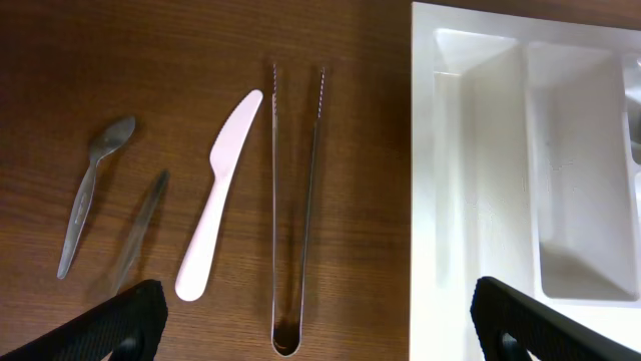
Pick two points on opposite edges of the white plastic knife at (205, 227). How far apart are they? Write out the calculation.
True size ~ 16.4 cm
Edges: (184, 299), (245, 97)
Size in the image = sqrt((245 - 184)**2 + (299 - 97)**2) = 211 px
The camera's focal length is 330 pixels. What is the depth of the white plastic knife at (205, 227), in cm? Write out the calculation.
Depth = focal length * true size / size in the image = 330 * 16.4 / 211 = 25.6 cm
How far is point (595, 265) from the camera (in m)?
0.261
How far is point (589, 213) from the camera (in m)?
0.268
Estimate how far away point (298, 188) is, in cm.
26.5
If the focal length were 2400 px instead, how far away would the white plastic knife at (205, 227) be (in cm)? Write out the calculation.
Depth = focal length * true size / size in the image = 2400 * 16.4 / 211 = 186.5 cm
